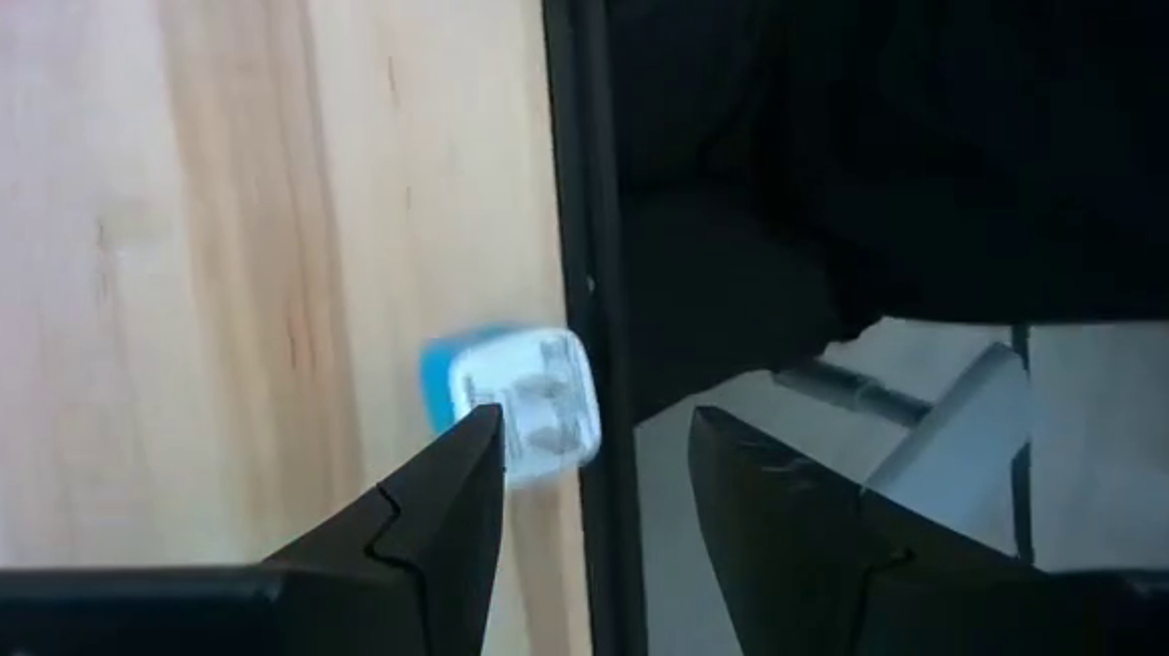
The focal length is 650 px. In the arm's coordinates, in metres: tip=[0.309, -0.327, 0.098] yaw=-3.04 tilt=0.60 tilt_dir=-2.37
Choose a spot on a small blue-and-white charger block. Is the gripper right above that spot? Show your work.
Small blue-and-white charger block: at (506, 365)
Where the gripper would land: (444, 394)
Offset right in the image ≈ 0.006 m
Offset up in the image ≈ 0.008 m
Image right, in the arm's axes = (cos(yaw), sin(yaw)) = (cos(-3.04), sin(-3.04)) = (-0.995, -0.101)
Image up, in the arm's axes = (-sin(yaw), cos(yaw)) = (0.101, -0.995)
Move = offset right · image right + offset up · image up = 0.006 · (-0.995, -0.101) + 0.008 · (0.101, -0.995) = (-0.005, -0.009) m
Goal = tip + move = (0.309, -0.327) + (-0.005, -0.009) = (0.304, -0.336) m
Length of the move = √((-0.005)² + (-0.009)²) = 0.010 m
Lined up (within 0.02 m)? 0.010 < 0.02, so yes
